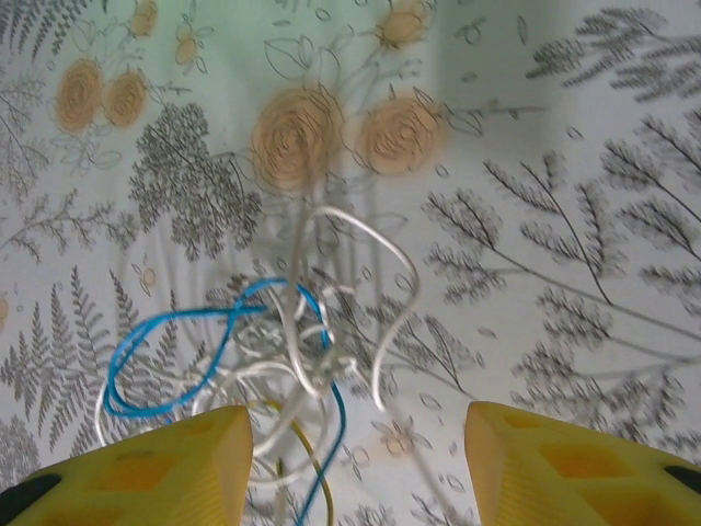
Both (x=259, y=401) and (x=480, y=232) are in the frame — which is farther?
(x=259, y=401)

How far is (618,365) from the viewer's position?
108mm

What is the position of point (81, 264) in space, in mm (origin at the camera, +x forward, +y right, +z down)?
(212, -136, 1)

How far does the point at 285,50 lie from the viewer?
164 mm

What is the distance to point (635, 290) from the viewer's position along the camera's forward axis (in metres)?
0.107

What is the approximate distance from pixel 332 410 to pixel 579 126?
0.374 ft

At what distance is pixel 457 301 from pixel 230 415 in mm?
73

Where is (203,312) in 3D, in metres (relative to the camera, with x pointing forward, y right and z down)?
(0.172, -0.060, 0.020)

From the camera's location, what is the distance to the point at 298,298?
153 millimetres

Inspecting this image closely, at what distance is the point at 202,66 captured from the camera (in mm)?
184

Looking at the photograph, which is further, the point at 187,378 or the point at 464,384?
the point at 187,378

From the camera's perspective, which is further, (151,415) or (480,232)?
(151,415)

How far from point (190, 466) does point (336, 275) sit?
0.087 m

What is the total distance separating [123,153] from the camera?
204mm

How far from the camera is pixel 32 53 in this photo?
9.83 inches

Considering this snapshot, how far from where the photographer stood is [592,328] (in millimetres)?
111

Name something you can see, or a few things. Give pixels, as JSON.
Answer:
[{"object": "cables", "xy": [294, 353]}]

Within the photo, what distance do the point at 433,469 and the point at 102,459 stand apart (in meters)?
0.091
